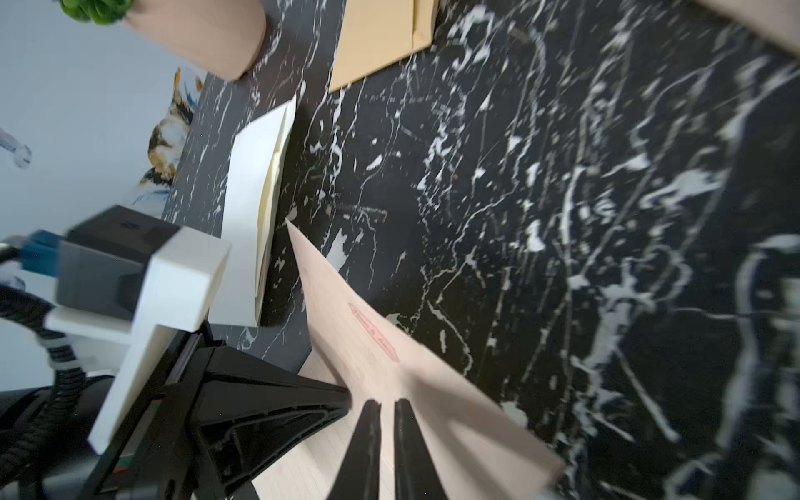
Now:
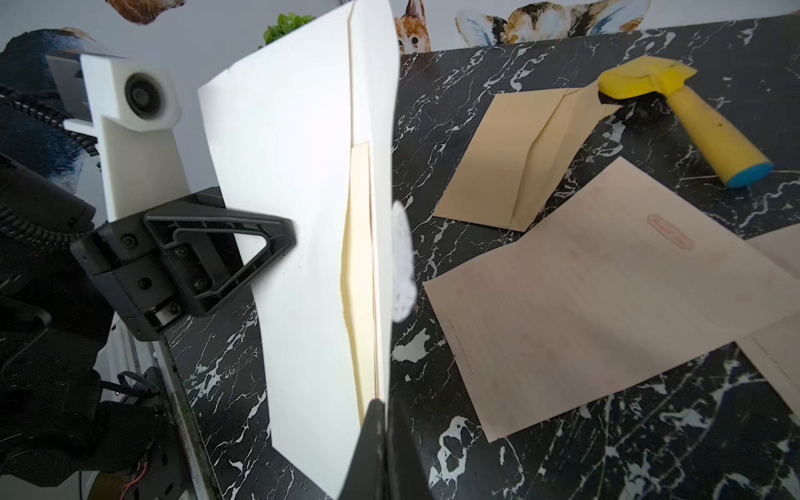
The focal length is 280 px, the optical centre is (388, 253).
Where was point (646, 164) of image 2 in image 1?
out of view
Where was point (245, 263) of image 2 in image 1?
moved
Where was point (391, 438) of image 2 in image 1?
on the gripper
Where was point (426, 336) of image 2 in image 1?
[345, 237]
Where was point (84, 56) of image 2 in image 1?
moved
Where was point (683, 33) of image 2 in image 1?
out of view
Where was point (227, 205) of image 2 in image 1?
moved
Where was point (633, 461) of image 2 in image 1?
[610, 281]
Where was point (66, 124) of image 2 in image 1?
moved
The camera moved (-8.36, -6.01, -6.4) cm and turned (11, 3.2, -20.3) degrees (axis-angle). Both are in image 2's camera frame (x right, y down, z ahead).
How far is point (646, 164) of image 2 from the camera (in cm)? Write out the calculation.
Match in image 1: out of view, so can't triangulate
Estimated depth ~ 26.9 cm
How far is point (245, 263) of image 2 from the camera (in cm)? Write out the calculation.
Match in image 1: it moved, so can't triangulate
Estimated depth ~ 16.3 cm
